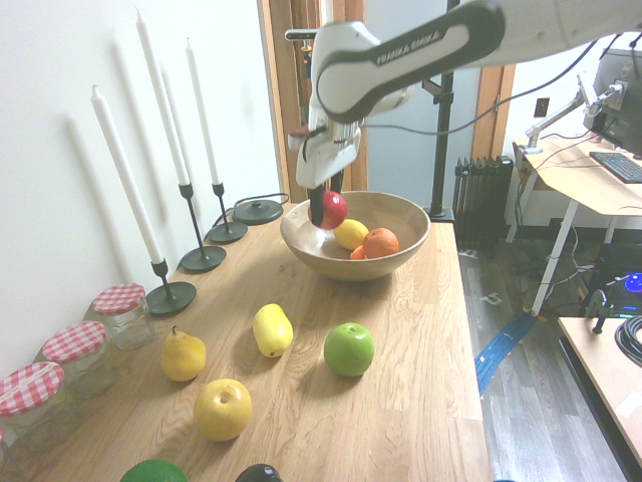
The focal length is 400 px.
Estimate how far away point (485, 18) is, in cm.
43.6
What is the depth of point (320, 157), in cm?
67.5
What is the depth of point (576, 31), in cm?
43.3
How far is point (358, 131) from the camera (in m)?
0.769
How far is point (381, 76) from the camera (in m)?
0.509
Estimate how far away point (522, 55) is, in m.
0.468
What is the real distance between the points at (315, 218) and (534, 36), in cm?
45.8
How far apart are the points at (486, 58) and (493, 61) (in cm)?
1.5
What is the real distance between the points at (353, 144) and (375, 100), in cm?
26.0
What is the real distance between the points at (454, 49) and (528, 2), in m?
0.083
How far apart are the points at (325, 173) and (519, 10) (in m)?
0.370
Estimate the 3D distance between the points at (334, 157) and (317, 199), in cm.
8.4
